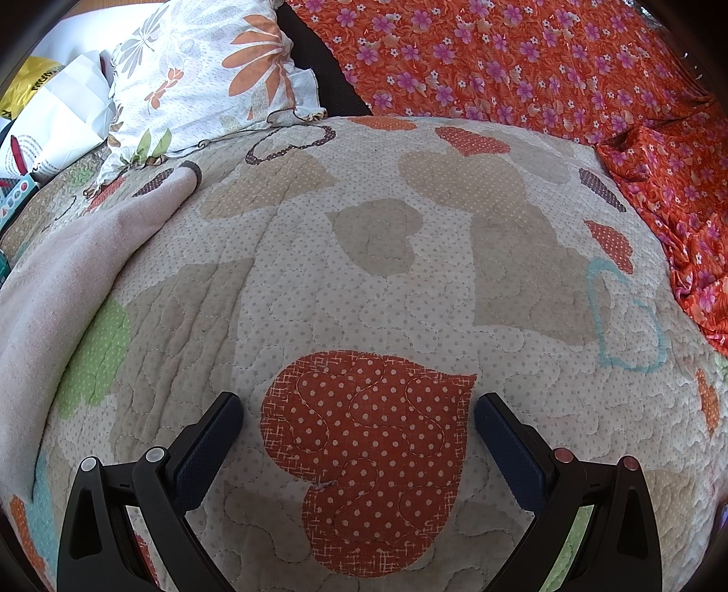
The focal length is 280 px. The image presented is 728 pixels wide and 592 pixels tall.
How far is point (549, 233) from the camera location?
0.543 feet

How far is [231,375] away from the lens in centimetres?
11.3

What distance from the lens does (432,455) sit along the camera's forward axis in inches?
3.68

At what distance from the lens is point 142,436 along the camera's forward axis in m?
0.091

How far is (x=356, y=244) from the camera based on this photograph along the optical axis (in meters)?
0.160

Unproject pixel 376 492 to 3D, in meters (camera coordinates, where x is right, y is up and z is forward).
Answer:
(0.006, -0.064, 0.086)

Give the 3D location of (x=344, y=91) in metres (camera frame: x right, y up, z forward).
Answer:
(-0.023, 0.340, 0.331)

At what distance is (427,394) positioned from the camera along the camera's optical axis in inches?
4.28

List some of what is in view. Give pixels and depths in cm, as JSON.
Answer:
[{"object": "heart-patterned quilt", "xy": [387, 273], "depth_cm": 14.8}]

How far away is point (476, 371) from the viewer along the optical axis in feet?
0.375

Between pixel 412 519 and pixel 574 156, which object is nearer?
pixel 412 519

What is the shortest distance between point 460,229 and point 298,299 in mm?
111

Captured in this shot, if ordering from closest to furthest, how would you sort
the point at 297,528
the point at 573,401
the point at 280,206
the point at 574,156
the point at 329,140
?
the point at 297,528 < the point at 573,401 < the point at 280,206 < the point at 329,140 < the point at 574,156

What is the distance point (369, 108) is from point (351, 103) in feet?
0.100

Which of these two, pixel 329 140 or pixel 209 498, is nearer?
pixel 209 498

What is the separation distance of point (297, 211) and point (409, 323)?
0.361 ft

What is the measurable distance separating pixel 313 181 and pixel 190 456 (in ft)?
0.658

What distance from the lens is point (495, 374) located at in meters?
0.113
